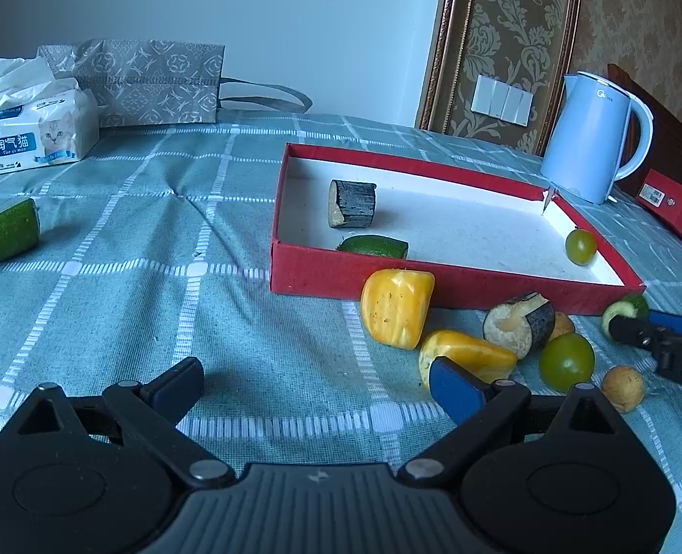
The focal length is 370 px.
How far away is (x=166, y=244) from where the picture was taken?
22.5cm

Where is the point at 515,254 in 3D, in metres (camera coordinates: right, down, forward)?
(0.158, -0.020, 0.306)

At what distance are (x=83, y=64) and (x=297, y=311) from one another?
0.463m

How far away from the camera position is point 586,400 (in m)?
0.080

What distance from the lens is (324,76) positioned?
692mm

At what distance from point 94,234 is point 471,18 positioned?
0.809 m

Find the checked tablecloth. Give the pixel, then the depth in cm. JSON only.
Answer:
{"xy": [150, 289], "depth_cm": 18.9}

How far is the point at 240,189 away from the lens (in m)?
0.316

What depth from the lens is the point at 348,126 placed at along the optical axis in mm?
571

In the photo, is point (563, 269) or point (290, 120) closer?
point (563, 269)

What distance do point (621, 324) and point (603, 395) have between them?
176mm

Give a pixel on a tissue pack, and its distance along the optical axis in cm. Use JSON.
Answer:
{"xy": [34, 137], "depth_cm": 27.5}

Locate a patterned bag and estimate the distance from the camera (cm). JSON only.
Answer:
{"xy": [150, 83], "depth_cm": 40.5}

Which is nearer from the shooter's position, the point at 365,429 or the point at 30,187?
the point at 365,429

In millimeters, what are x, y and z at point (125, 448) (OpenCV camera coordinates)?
(-42, 34, 58)

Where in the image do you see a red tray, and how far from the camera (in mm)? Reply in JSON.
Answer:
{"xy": [452, 293], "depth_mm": 214}

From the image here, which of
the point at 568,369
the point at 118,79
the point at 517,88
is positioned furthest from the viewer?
the point at 517,88

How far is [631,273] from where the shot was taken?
0.262 meters

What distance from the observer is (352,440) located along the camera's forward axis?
0.466 ft

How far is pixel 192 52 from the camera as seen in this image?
399 mm

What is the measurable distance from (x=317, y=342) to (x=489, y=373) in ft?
0.287

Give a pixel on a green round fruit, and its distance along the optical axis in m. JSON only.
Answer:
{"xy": [581, 245], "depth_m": 0.302}
